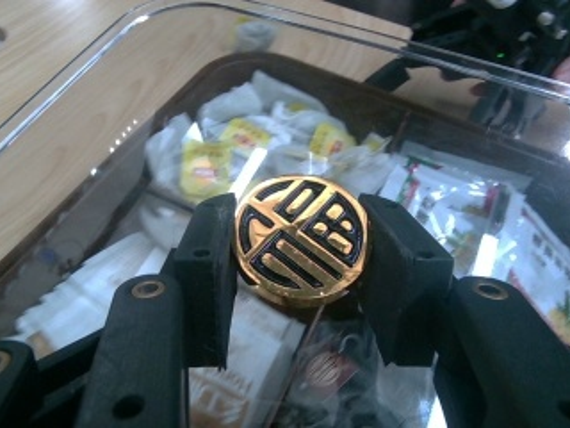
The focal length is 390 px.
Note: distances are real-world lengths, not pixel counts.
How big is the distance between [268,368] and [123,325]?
13.1cm

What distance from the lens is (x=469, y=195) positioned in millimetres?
239

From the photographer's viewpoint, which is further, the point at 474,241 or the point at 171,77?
the point at 171,77

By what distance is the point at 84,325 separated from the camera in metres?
0.177

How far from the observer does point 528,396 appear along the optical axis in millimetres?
50

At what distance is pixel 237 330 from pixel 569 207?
0.679 ft

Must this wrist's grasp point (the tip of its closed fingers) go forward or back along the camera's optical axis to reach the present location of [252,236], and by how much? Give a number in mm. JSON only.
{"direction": "back", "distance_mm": 22}

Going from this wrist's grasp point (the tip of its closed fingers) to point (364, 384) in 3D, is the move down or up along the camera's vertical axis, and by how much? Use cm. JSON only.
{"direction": "down", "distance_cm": 6.3}

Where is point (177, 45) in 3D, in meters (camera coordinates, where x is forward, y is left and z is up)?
(0.361, 0.103, 0.160)

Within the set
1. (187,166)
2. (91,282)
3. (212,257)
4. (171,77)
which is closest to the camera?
(212,257)

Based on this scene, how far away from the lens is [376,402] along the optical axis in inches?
6.19

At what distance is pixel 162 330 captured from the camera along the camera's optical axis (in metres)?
0.059

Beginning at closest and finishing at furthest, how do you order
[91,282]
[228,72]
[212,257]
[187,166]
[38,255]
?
[212,257] → [38,255] → [91,282] → [187,166] → [228,72]

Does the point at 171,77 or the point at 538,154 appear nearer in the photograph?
the point at 538,154

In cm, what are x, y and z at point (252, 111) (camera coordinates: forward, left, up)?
(26.5, 2.3, 7.0)

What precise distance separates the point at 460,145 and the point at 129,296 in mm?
233

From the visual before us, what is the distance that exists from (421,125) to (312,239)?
0.612 ft

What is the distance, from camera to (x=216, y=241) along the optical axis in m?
0.080

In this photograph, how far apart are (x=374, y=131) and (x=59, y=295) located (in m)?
0.211

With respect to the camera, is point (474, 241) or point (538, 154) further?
point (538, 154)

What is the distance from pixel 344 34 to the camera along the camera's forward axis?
1.308 feet

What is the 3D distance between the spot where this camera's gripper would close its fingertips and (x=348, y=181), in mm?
106

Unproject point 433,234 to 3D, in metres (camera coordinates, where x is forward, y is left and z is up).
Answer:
(0.203, -0.076, -0.010)

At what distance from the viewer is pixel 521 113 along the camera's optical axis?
256mm

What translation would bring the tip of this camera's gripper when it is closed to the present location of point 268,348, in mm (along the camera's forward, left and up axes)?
(68, 10, -56)

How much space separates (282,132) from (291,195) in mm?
169

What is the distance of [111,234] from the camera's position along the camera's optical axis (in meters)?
0.210
